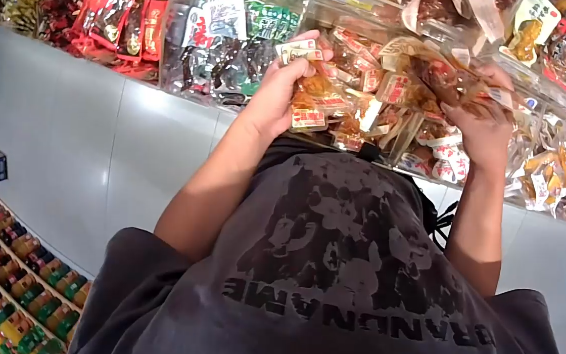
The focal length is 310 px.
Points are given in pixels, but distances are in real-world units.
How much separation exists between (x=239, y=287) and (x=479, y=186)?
0.306m

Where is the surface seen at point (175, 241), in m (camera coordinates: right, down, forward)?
(-0.137, 0.084, 0.371)

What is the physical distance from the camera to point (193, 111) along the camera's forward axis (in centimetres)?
238.1

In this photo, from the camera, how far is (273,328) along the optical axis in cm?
19.6

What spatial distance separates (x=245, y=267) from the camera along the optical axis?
0.249m

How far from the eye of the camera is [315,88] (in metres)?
0.402

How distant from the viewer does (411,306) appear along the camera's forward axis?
0.226 meters

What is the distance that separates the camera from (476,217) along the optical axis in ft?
1.126

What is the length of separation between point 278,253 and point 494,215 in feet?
0.937

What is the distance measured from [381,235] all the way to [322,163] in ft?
0.503

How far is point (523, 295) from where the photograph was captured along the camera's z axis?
286 millimetres

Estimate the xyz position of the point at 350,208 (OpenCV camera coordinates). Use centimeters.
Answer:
(7.7, 3.7, 35.2)

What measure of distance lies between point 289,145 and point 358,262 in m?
0.323

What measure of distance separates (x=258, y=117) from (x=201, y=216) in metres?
0.146

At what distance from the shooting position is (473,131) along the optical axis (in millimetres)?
300

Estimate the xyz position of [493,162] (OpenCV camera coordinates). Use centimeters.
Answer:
(25.5, -1.0, 31.6)

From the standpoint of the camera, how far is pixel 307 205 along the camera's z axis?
0.341 m

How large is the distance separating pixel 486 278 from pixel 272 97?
38.9cm
